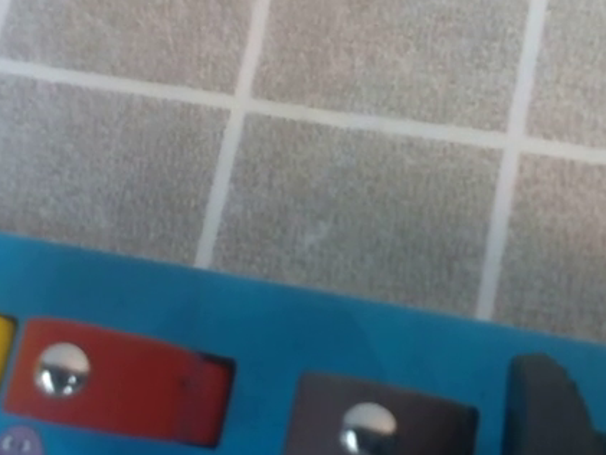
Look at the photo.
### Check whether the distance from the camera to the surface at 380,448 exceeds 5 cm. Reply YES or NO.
YES

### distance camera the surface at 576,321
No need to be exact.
0.14 m

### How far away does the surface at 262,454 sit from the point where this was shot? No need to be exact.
0.13 m

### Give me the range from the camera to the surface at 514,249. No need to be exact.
0.15 m

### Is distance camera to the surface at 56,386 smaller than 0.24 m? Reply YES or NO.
YES

